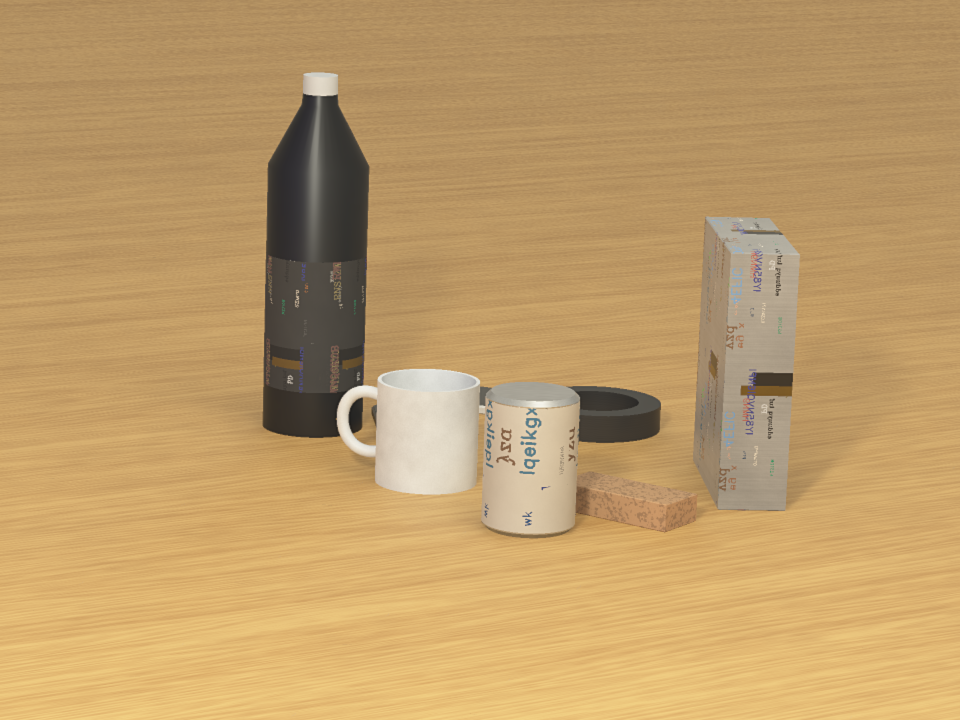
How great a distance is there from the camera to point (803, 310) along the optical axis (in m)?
3.466

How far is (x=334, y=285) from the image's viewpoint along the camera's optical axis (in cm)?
283.1

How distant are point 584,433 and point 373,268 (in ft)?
2.563

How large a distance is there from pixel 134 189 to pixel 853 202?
2.949 feet

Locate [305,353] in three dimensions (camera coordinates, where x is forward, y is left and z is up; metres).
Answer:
(2.840, 0.151, 0.006)

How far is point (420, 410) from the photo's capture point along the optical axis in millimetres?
2670

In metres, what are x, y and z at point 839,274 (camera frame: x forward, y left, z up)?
(3.667, -0.401, 0.095)

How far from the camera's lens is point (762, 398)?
2650 millimetres

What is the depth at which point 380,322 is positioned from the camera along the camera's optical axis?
333.3cm

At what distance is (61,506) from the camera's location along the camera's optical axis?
2.611 meters

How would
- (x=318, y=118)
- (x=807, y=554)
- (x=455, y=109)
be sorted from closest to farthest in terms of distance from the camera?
(x=807, y=554) → (x=318, y=118) → (x=455, y=109)

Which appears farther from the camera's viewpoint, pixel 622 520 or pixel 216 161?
pixel 216 161

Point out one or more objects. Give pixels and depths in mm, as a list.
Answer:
- bottle (315, 269): 2824 mm

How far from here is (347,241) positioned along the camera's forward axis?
9.280 ft

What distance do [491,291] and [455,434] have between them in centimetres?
83.7

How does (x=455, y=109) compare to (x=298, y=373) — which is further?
(x=455, y=109)

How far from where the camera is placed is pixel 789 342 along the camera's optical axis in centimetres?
264.1

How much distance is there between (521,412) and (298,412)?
0.364m
